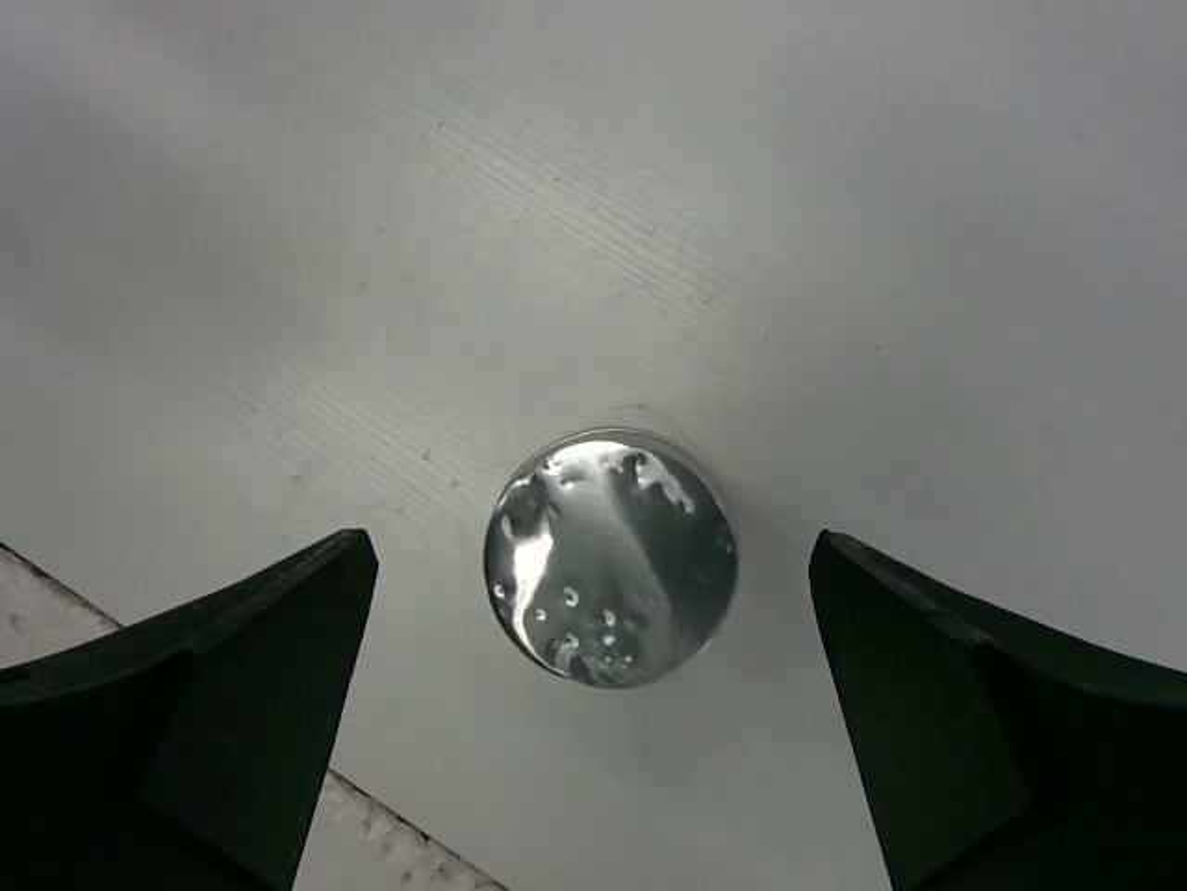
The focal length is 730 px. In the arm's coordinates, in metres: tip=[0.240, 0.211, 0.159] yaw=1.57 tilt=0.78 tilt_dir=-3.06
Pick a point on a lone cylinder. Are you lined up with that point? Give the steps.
Lone cylinder: pixel (612, 561)
Going straight down, the gripper lands at: (595, 528)
Error right in the picture ~ 0.004 m
Error up in the picture ~ -0.007 m
Picture right, in the arm's axes = (cos(yaw), sin(yaw)) = (cos(1.57), sin(1.57)) = (0.001, 1.000)
Picture up, in the arm's axes = (-sin(yaw), cos(yaw)) = (-1.000, 0.001)
Move = error right * picture right + error up * picture up = 0.004 * (0.001, 1.000) + (-0.007) * (-1.000, 0.001) = (0.007, 0.004) m
New position = tip + move = (0.240, 0.211) + (0.007, 0.004) = (0.247, 0.215) m
Distance to move = sqrt(0.007**2 + 0.004**2) = 0.008 m
Lined up (within 0.02 m)? 0.008 < 0.02, so yes
